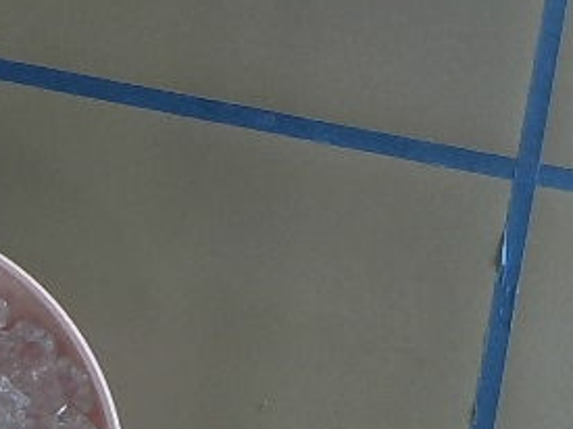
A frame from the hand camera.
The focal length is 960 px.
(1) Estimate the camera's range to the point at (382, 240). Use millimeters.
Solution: Maybe 435 millimeters.
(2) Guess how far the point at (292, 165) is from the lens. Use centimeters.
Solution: 44.0 centimeters.
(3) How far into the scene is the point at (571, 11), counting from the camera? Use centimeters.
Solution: Roughly 44.8 centimeters from the viewpoint.
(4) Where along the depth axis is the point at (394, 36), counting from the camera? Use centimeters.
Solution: The point at (394, 36) sits about 44.7 centimeters away.
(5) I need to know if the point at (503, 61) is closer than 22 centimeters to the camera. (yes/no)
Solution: no
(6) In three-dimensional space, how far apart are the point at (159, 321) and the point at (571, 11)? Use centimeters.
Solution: Roughly 23.8 centimeters.
